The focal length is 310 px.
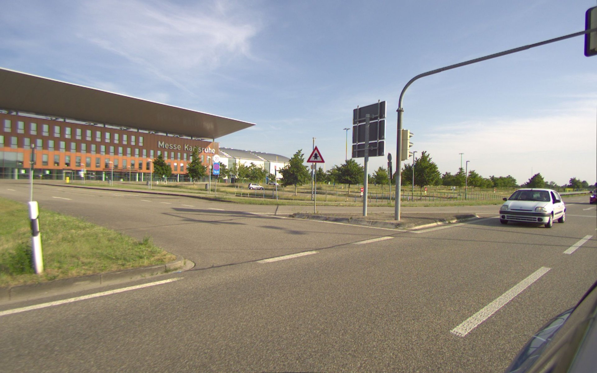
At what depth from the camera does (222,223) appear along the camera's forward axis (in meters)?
11.4

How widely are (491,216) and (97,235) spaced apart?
15421 millimetres

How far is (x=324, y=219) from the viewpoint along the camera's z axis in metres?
12.9

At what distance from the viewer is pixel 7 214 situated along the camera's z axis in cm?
1212

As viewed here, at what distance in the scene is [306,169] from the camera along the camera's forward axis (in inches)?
2071

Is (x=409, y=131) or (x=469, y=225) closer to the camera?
(x=469, y=225)

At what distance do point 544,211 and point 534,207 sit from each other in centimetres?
32

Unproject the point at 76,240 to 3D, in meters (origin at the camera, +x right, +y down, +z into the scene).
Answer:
(-4.83, 1.22, 6.84)

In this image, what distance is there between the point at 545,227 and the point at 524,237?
318 centimetres

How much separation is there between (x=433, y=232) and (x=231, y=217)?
789 centimetres

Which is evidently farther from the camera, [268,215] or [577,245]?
[268,215]

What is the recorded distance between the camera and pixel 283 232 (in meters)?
9.24

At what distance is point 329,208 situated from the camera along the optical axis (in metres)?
17.9

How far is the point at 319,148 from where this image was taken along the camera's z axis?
46.7ft

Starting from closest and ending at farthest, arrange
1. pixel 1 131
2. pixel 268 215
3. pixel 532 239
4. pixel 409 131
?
1. pixel 532 239
2. pixel 409 131
3. pixel 268 215
4. pixel 1 131

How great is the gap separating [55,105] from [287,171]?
68.9m

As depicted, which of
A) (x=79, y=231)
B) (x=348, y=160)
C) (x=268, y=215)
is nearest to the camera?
(x=79, y=231)

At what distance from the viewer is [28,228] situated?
8.54m

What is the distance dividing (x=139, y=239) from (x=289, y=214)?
8.08m

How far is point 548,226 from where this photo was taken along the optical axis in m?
11.2

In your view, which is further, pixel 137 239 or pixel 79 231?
pixel 79 231

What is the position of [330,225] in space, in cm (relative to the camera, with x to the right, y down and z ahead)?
(127, 146, 1102)

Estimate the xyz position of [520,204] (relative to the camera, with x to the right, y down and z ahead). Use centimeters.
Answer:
(860, 77, 1171)
